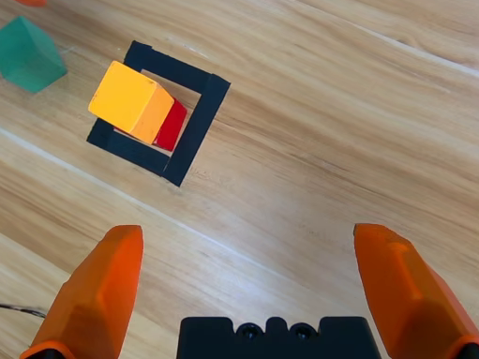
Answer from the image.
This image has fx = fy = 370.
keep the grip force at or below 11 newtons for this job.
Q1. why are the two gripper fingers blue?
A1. they're orange, not blue

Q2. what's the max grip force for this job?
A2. 11 newtons

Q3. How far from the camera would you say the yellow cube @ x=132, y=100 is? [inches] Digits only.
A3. 9.9

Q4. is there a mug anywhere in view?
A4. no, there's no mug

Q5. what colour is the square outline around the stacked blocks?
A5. the square outline is black.

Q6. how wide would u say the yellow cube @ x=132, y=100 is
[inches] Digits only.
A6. 2.0

